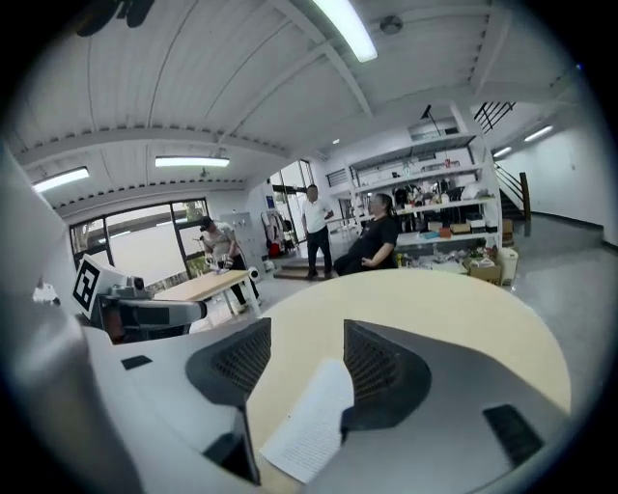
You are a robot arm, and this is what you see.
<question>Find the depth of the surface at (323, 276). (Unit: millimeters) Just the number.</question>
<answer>2511</answer>
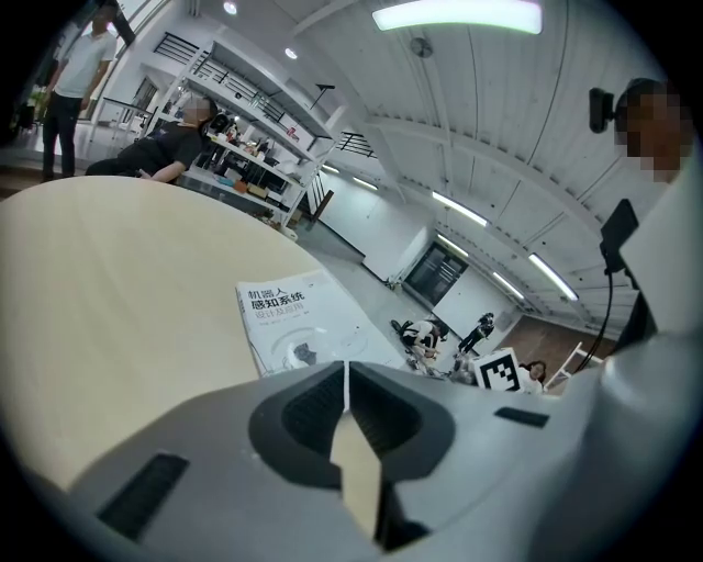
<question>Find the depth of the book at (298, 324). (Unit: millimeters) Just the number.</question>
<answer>292</answer>
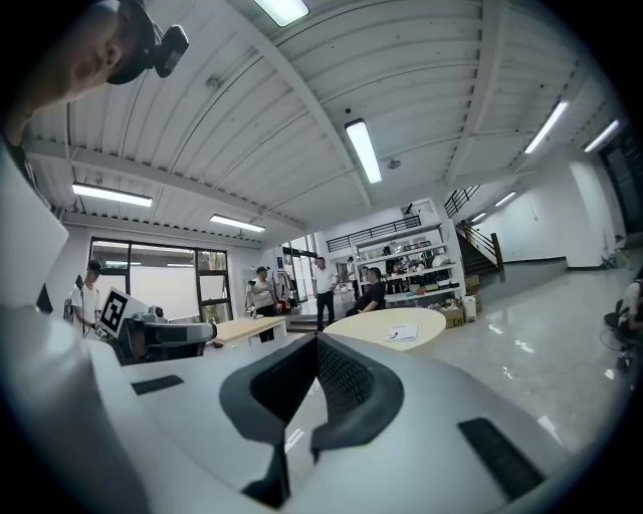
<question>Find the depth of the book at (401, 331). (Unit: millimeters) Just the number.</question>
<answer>860</answer>
